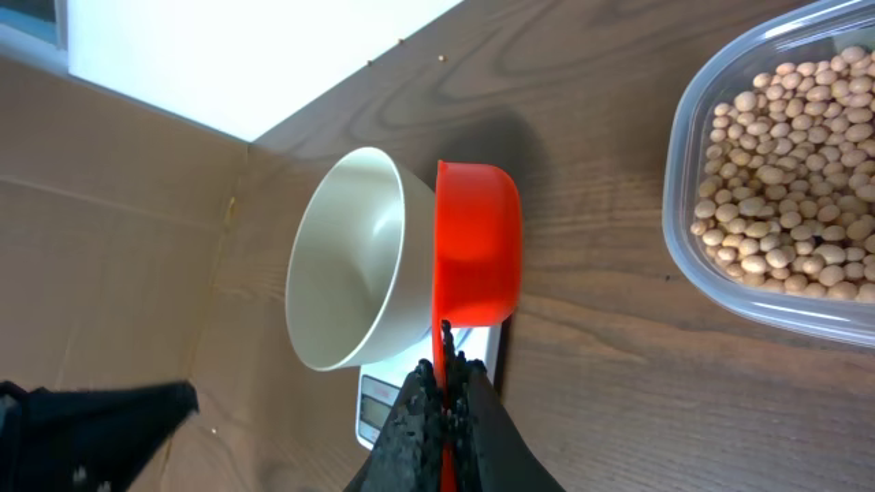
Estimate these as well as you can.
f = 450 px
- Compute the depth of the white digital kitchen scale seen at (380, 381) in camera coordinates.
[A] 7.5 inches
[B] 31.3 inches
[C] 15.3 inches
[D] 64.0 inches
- [C]
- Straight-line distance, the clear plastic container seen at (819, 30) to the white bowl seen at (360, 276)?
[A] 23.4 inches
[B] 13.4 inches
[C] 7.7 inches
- [B]
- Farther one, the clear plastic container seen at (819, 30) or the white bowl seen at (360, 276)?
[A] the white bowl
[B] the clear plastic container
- [A]
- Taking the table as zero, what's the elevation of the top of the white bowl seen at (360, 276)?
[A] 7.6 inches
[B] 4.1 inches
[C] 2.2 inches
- [B]
